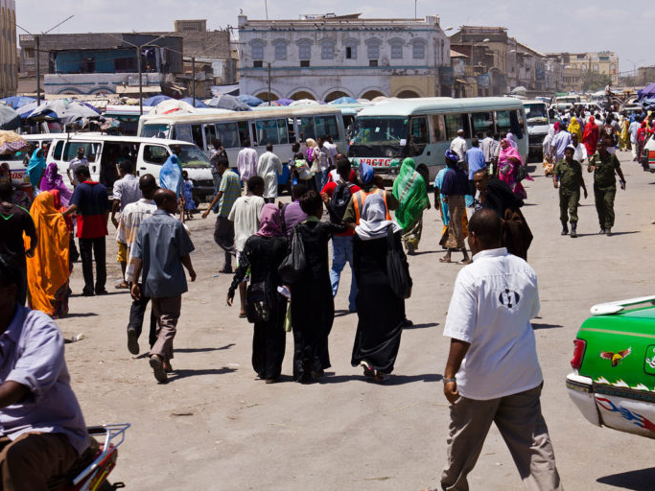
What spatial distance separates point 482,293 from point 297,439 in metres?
2.59

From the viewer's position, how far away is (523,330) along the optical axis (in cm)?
513

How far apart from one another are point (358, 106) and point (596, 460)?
3706 cm

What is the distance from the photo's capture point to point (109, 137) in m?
25.8

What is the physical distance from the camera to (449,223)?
15915 millimetres

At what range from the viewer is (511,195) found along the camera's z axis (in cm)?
944

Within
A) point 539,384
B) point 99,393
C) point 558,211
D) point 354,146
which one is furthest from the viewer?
point 354,146

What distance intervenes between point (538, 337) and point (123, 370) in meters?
4.10

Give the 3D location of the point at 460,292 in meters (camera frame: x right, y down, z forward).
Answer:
(0.66, 0.24, 5.02)

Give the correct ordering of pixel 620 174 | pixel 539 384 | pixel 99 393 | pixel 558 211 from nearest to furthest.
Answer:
1. pixel 539 384
2. pixel 99 393
3. pixel 620 174
4. pixel 558 211

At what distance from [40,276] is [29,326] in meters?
7.74

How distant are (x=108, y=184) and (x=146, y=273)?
1760cm

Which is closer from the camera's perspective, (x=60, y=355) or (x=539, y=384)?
(x=60, y=355)

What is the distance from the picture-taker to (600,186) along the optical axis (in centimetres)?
1757

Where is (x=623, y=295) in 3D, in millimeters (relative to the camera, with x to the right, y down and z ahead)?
(3634, 617, 12401)

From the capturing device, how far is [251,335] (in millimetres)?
11210

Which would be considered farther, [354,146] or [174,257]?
[354,146]

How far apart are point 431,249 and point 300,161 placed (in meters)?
8.62

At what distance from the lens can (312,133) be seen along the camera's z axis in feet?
104

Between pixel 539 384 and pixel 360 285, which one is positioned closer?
pixel 539 384

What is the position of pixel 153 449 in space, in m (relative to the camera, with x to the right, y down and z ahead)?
(-1.20, 1.40, 7.00)

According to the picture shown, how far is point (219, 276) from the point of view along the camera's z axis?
612 inches

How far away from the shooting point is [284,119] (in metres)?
30.9
